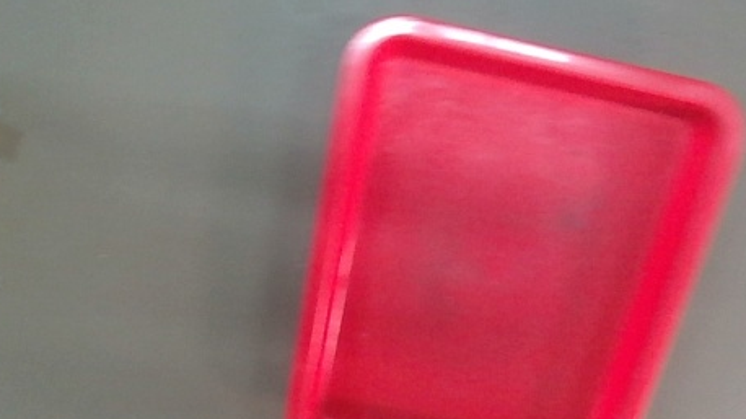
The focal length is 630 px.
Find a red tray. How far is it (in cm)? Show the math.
Pixel: (515, 260)
Endpoints: (315, 231), (686, 303)
Apparent size = √((686 − 315)² + (303 − 231)²) = 378 px
Real size ≈ 26.9 cm
Distance from the camera = focal length × real size / apparent size = 630 × 26.9 / 378 = 44.8 cm
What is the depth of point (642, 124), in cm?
43.6
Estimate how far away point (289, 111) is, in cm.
44.0
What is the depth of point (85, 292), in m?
0.487
